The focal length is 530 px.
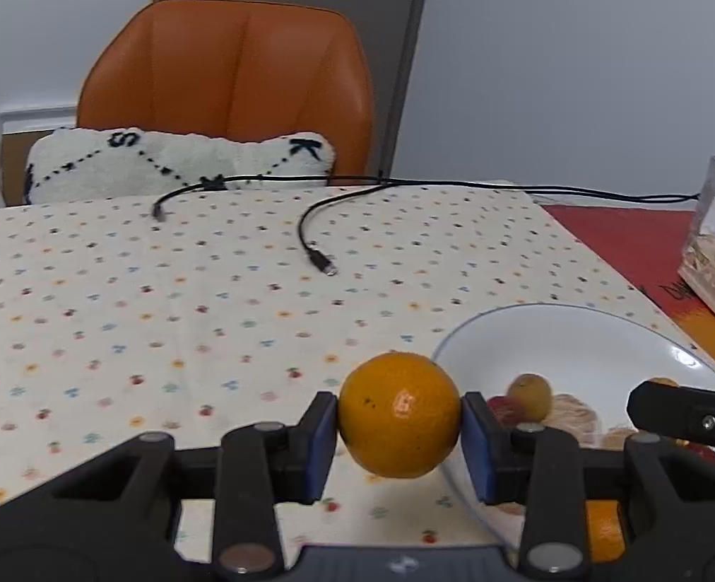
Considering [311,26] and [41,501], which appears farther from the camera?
[311,26]

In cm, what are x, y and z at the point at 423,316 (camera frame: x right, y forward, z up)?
(4.4, 35.2, -1.7)

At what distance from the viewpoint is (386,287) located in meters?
0.37

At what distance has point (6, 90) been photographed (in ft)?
4.10

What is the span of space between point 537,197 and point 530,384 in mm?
400

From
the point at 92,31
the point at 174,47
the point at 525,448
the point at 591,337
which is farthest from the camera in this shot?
the point at 92,31

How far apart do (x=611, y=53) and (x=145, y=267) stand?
3.349 feet

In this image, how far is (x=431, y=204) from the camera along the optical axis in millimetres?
515

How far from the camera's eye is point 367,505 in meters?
0.22

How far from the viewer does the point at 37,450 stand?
210mm

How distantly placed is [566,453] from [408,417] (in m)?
0.05

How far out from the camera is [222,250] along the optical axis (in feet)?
1.27

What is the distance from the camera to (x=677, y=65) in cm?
79.3

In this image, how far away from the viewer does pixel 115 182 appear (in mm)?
668

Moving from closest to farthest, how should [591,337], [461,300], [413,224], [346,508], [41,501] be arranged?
1. [41,501]
2. [346,508]
3. [591,337]
4. [461,300]
5. [413,224]

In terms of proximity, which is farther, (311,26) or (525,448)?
(311,26)

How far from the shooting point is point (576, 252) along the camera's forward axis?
1.555ft

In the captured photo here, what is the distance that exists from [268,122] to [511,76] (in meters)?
0.75

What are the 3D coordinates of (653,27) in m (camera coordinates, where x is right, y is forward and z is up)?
(0.576, 0.826, 0.525)

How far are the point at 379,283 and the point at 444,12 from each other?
142.9 centimetres

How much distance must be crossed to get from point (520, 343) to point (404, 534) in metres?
0.14

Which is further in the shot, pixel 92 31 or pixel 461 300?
pixel 92 31

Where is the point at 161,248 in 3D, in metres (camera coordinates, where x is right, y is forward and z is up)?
(-0.148, 0.376, 0.031)
